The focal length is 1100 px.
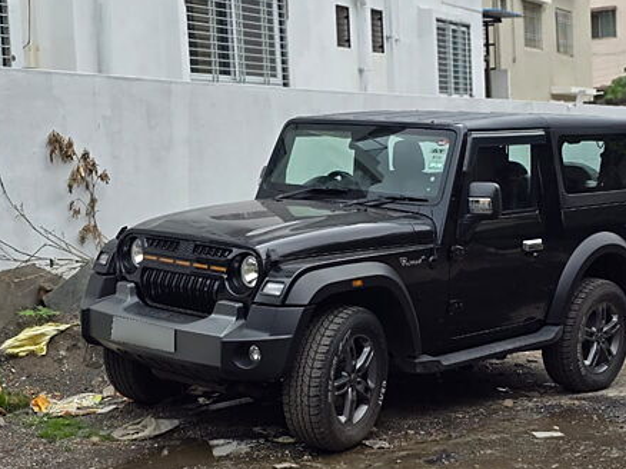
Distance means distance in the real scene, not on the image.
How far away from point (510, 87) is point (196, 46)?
14442mm

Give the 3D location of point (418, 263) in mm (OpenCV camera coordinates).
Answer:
(605, 169, 6345)

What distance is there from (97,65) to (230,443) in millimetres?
6392

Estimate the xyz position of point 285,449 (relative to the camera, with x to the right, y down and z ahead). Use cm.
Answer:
(-15, 118, 607)

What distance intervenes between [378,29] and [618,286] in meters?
9.66

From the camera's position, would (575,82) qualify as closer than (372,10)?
No

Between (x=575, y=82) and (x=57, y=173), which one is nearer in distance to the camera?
(x=57, y=173)

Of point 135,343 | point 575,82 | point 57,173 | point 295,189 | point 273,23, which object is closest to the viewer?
point 135,343

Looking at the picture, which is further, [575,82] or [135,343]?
[575,82]

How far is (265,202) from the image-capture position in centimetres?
708

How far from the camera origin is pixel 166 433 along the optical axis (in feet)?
21.2

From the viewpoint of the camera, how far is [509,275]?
6.94 metres

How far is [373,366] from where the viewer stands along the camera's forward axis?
6171mm

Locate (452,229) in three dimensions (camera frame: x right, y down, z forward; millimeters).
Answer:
(829, -30, 6550)

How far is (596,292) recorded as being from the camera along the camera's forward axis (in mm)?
7530

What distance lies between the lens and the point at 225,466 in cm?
582

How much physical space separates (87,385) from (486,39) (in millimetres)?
19080

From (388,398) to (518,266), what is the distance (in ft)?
4.02

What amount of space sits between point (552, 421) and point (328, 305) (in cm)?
176

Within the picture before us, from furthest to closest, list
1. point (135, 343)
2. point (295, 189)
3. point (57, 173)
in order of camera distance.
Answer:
point (57, 173) → point (295, 189) → point (135, 343)

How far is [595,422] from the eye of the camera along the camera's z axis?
6752 mm

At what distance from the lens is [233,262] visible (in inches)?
231

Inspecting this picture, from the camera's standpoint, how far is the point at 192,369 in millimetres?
5905
